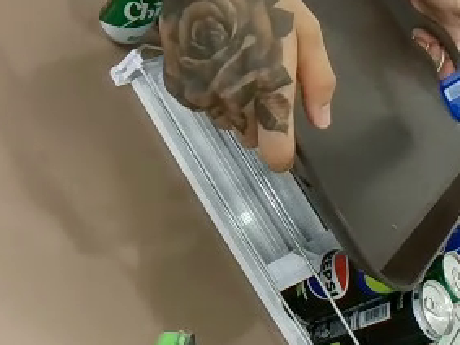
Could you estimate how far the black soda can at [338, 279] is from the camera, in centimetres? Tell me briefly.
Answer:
Close to 51 centimeters.
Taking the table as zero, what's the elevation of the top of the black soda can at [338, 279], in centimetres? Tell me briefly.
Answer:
Its top is 12 centimeters up.
